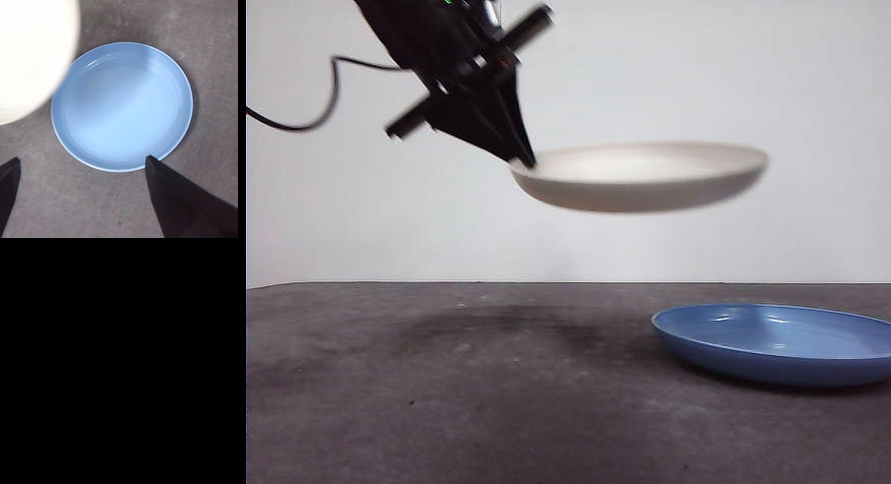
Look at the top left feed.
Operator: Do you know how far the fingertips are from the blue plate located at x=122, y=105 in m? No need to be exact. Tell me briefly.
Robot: It measures 0.26 m.
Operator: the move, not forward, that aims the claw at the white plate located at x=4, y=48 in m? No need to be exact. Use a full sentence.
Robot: Move the gripper 0.09 m to the left and 0.03 m up.
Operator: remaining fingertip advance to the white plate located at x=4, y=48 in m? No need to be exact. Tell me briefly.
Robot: Close to 0.18 m.
